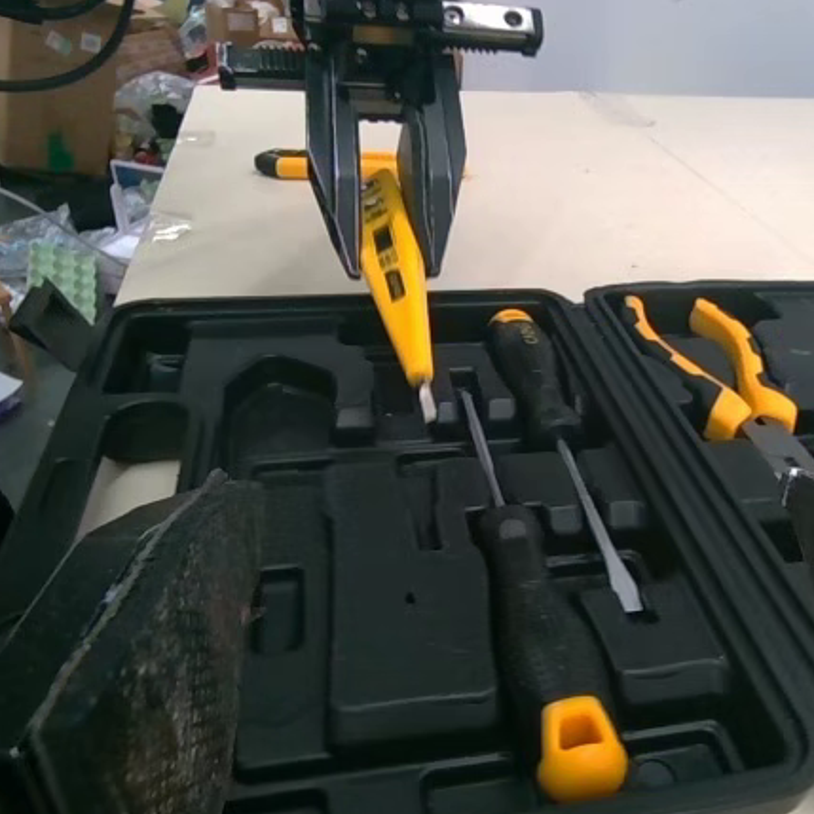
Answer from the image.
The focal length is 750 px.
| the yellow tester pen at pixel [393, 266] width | 0.7 inches |
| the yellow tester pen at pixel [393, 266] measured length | 2.8 inches |
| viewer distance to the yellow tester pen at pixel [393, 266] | 9.5 inches |
